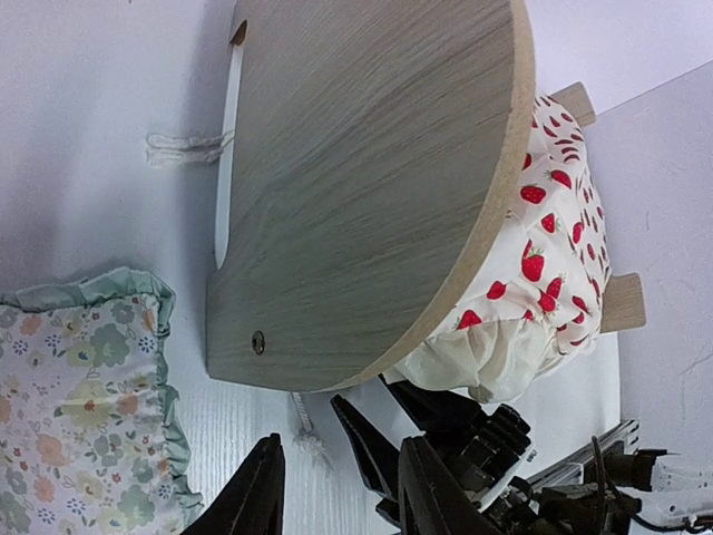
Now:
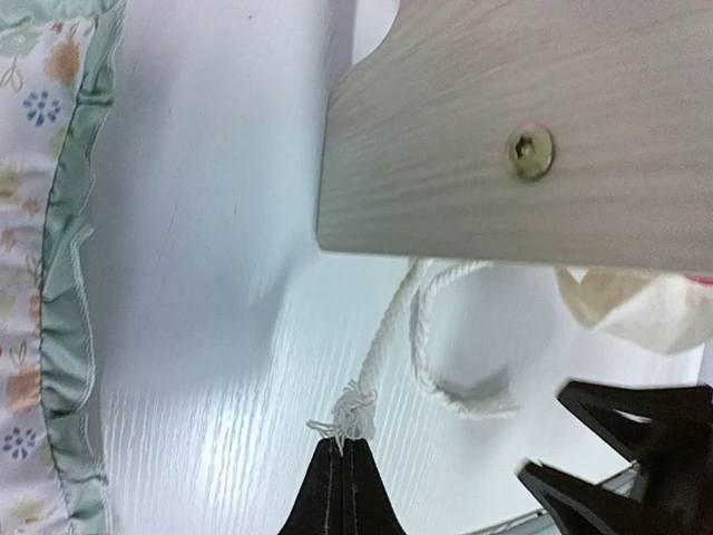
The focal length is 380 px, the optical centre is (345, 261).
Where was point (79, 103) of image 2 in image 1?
[159, 337]
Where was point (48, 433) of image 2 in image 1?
[174, 486]
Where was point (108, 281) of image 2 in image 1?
[176, 412]
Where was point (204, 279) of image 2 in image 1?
[224, 401]
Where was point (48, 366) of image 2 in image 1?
[170, 455]
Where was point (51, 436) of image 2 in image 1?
[175, 488]
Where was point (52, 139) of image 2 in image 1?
[153, 357]
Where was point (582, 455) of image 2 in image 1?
hidden
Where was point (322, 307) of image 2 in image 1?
[286, 403]
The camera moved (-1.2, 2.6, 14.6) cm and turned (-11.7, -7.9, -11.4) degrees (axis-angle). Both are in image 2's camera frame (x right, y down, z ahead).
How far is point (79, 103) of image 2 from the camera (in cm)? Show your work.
In image 1: (159, 337)
Lens distortion: too large to triangulate
Depth by eye ≈ 8.2 cm
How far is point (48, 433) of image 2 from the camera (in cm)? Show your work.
In image 1: (174, 486)
Lens distortion: too large to triangulate
Depth by eye ≈ 7.8 cm
